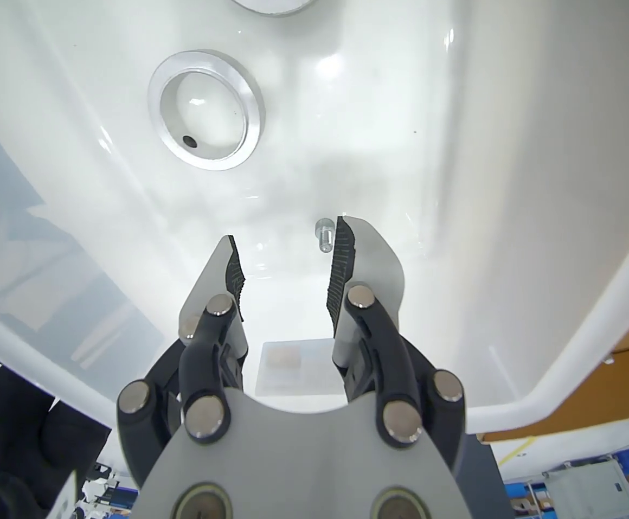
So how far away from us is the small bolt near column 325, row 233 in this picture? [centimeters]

Approx. 15.7 centimeters

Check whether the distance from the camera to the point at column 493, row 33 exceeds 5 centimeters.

Yes

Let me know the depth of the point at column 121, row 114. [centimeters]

Approx. 11.9 centimeters

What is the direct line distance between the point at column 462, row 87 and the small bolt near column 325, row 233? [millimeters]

Approx. 99 millimeters

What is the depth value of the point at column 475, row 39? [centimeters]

Approx. 9.8 centimeters

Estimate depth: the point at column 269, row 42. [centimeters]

Approx. 10.1 centimeters

